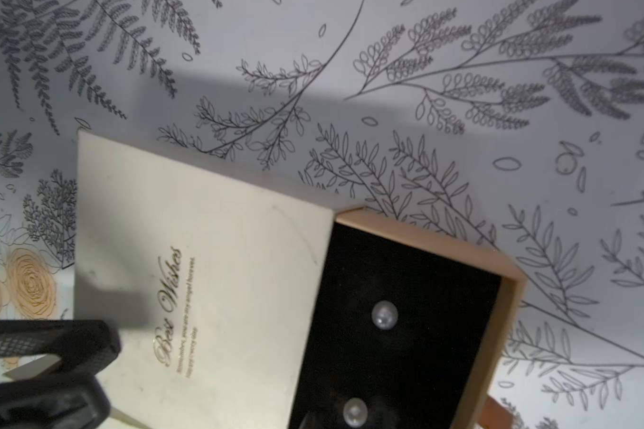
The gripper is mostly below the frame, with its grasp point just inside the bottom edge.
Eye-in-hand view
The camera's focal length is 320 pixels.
Does the open jewelry box at column 205, row 262 appear on the right-hand side relative to the gripper? Yes or no?
no
would 30 mm of forward travel leave the gripper short of the earrings at column 384, row 314
Yes or no?
no
My fingers vs the earrings at column 384, row 314: how far apart, left to right?
10 mm right
Question for the scene: gripper goes 10 mm ahead in its facing direction — is the open jewelry box at column 205, row 262 still beyond it? Yes or no?
yes
